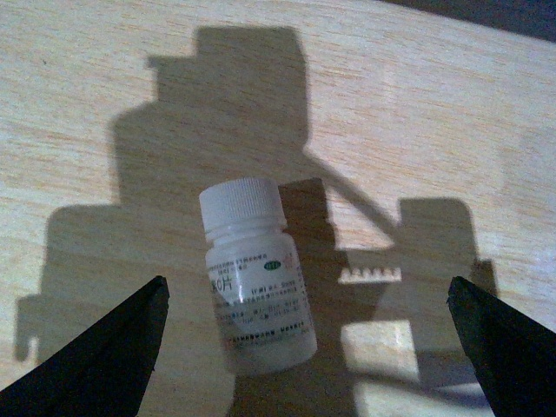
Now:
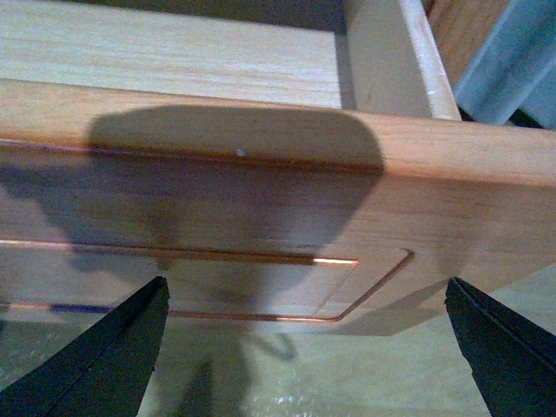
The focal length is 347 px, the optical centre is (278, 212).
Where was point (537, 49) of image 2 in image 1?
out of view
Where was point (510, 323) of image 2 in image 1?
on the gripper
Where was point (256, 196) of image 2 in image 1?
out of view
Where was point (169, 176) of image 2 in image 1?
out of view
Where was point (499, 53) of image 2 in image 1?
out of view
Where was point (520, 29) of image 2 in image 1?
out of view
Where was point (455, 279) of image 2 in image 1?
on the gripper
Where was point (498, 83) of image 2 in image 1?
out of view
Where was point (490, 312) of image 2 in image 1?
on the gripper
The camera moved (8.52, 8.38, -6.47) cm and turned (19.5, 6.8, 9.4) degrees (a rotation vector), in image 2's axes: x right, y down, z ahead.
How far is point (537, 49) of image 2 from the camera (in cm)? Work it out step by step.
In image 1: out of view, so can't triangulate
Estimated depth ≈ 49.6 cm
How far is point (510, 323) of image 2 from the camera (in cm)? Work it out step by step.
In image 1: it moves with the camera, so can't triangulate
Estimated depth ≈ 7.8 cm
